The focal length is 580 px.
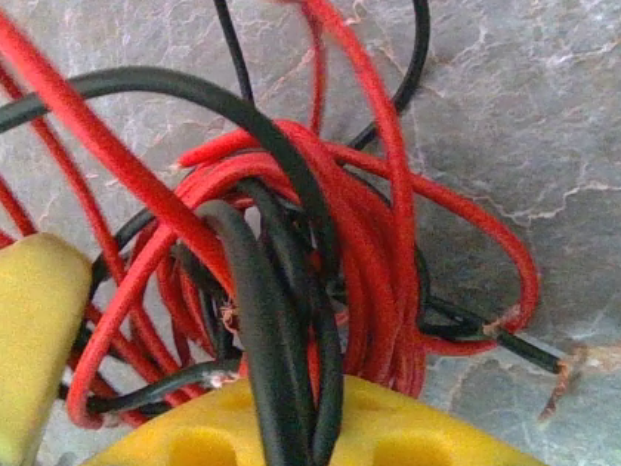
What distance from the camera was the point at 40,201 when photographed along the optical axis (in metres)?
0.328

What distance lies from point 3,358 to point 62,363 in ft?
0.034

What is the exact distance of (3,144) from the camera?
0.376 m

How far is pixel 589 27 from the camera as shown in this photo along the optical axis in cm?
10.6

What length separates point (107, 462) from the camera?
0.068 m

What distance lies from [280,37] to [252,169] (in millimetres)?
95

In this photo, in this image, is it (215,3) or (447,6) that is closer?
(447,6)

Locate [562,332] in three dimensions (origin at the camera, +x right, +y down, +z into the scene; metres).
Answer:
(0.050, 0.019, 0.115)

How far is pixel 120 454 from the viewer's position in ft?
0.228

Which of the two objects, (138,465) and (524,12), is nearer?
(138,465)

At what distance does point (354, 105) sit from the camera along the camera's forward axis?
0.493 ft

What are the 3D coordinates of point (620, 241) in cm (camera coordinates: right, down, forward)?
(5.7, 0.2, 10.6)

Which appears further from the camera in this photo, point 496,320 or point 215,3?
point 215,3

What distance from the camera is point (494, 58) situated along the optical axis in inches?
4.73

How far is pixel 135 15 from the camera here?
23.5 centimetres

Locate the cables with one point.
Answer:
[323, 207]

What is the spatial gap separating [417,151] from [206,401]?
0.262 ft

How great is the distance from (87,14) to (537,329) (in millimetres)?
248
